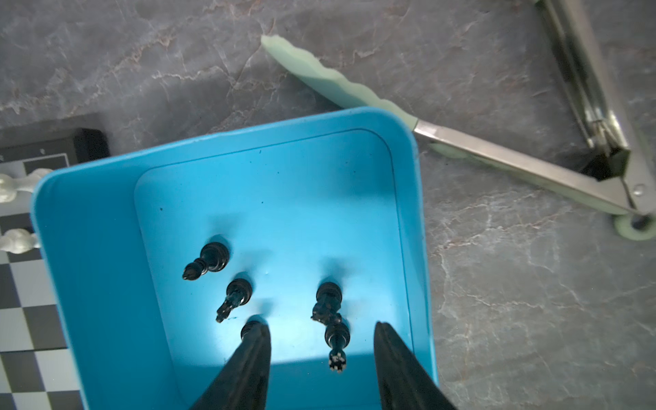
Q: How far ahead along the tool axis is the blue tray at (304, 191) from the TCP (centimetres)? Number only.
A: 7.8
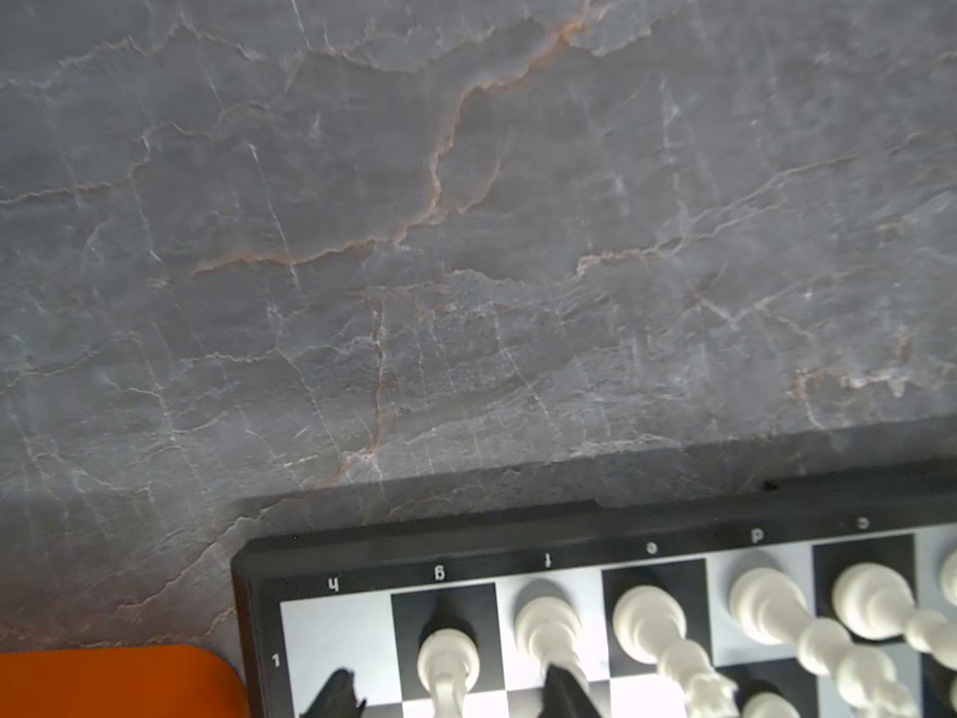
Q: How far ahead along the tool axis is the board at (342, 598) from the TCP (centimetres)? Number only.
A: 4.6
